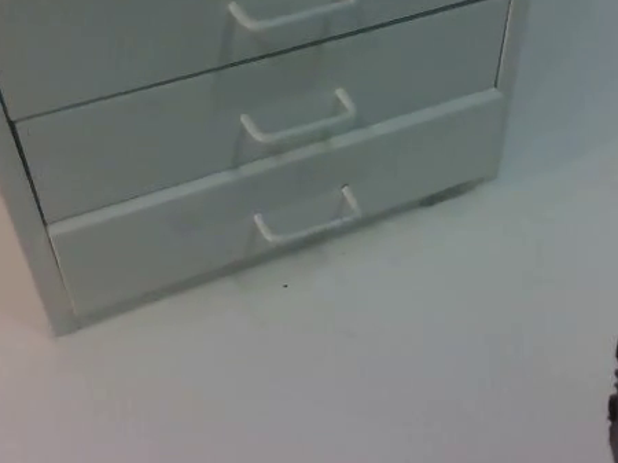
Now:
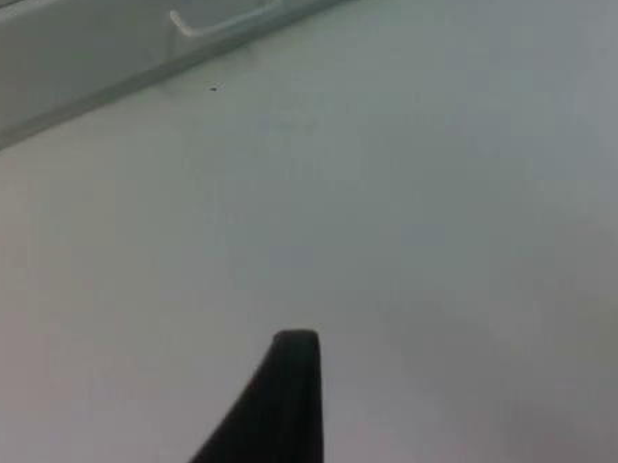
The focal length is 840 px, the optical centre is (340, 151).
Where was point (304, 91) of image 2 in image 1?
[370, 298]
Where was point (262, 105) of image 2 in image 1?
[330, 308]
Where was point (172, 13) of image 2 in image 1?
[256, 216]
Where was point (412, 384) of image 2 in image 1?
out of view
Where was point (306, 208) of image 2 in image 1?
[364, 426]
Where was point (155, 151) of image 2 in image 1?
[224, 347]
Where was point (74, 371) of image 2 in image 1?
out of view
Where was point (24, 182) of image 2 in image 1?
[98, 365]
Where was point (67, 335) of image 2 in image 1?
out of view
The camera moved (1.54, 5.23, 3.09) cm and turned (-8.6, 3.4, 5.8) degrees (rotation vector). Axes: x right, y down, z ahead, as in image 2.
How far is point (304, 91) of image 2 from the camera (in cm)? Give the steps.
In image 1: (370, 298)
Lens distortion: small
Corrected for the turn = (370, 298) rotated by (8.6, -3.4, -5.8) degrees = (328, 169)
Shift in y = 169 - 91 = 78 px
Pixels from centre = 169 - 151 = 18 px
Depth = (focal length × move down - pixels from centre × move ahead) / shift = (840 × 5.23 - 18 × 3.09) / 78 = (4393.2 - 55.62) / 78 = 4337.58 / 78 = 55.6 cm
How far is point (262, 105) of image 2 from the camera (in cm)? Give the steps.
In image 1: (330, 308)
Lens distortion: small
Corrected for the turn = (330, 308) rotated by (8.6, -3.4, -5.8) degrees = (290, 183)
Shift in y = 183 - 105 = 78 px
Pixels from centre = 183 - 151 = 32 px
Depth = (focal length × move down - pixels from centre × move ahead) / shift = (840 × 5.23 - 32 × 3.09) / 78 = (4393.2 - 98.88) / 78 = 4294.32 / 78 = 55.1 cm
